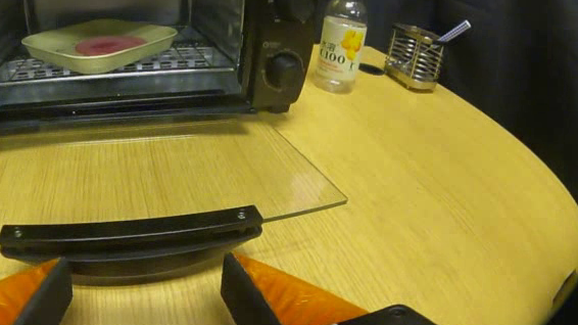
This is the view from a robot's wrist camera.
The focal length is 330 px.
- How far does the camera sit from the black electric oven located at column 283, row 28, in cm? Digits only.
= 26.7
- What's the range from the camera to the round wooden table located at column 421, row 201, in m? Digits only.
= 0.274
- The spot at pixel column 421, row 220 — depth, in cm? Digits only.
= 25.4
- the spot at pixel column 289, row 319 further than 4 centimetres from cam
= Yep
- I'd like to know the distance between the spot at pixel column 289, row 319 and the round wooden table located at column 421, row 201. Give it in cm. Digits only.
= 20.9
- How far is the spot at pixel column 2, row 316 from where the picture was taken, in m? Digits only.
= 0.065
